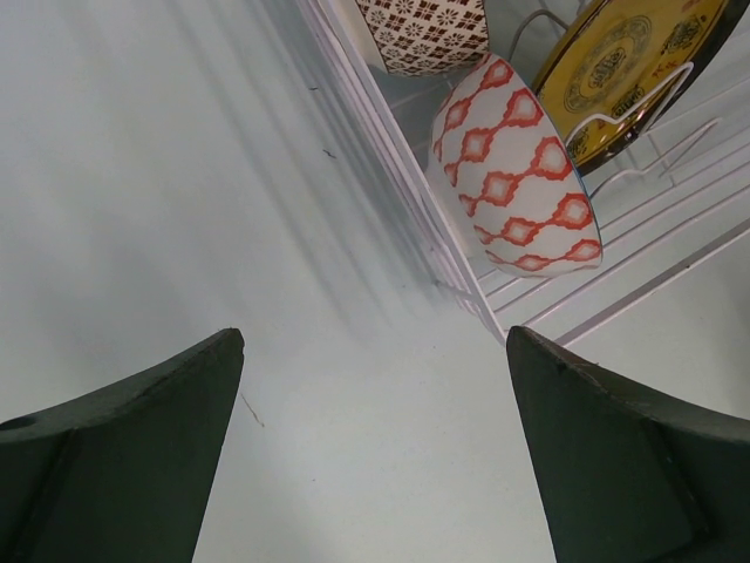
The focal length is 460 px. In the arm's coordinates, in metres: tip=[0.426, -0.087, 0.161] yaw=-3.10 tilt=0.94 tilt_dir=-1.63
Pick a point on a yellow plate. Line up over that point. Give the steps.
Yellow plate: at (621, 70)
Going straight down, the gripper lands at: (344, 325)
Error right in the picture ≈ 0.154 m
Error up in the picture ≈ 0.144 m
Picture right, in the arm's axes = (cos(yaw), sin(yaw)) = (cos(-3.10), sin(-3.10)) = (-0.999, -0.042)
Picture up, in the arm's axes = (-sin(yaw), cos(yaw)) = (0.042, -0.999)
Move = error right × picture right + error up × picture up = 0.154 × (-0.999, -0.042) + 0.144 × (0.042, -0.999) = (-0.148, -0.150) m
Goal = tip + move = (0.426, -0.087) + (-0.148, -0.150) = (0.278, -0.237) m
Length of the move = √((-0.148)² + (-0.150)²) = 0.211 m
Lined up before the move (within 0.02 m)? 0.211 ≥ 0.02, so no
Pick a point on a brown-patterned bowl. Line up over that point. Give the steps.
Brown-patterned bowl: at (422, 28)
Going straight down, the gripper lands at: (344, 325)
Error right in the picture ≈ 0.030 m
Error up in the picture ≈ 0.136 m
Picture right, in the arm's axes = (cos(yaw), sin(yaw)) = (cos(-3.10), sin(-3.10)) = (-0.999, -0.042)
Picture up, in the arm's axes = (-sin(yaw), cos(yaw)) = (0.042, -0.999)
Move = error right × picture right + error up × picture up = 0.030 × (-0.999, -0.042) + 0.136 × (0.042, -0.999) = (-0.024, -0.137) m
Goal = tip + move = (0.426, -0.087) + (-0.024, -0.137) = (0.402, -0.224) m
Length of the move = √((-0.024)² + (-0.137)²) = 0.139 m
Lined up before the move (within 0.02 m)? 0.139 ≥ 0.02, so no
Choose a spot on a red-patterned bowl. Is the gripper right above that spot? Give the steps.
Red-patterned bowl: at (516, 176)
Going straight down, the gripper lands at: (344, 325)
Error right in the picture ≈ 0.063 m
Error up in the picture ≈ 0.063 m
Picture right, in the arm's axes = (cos(yaw), sin(yaw)) = (cos(-3.10), sin(-3.10)) = (-0.999, -0.042)
Picture up, in the arm's axes = (-sin(yaw), cos(yaw)) = (0.042, -0.999)
Move = error right × picture right + error up × picture up = 0.063 × (-0.999, -0.042) + 0.063 × (0.042, -0.999) = (-0.060, -0.066) m
Goal = tip + move = (0.426, -0.087) + (-0.060, -0.066) = (0.366, -0.153) m
Length of the move = √((-0.060)² + (-0.066)²) = 0.089 m
Lined up (within 0.02 m)? 0.089 ≥ 0.02, so no
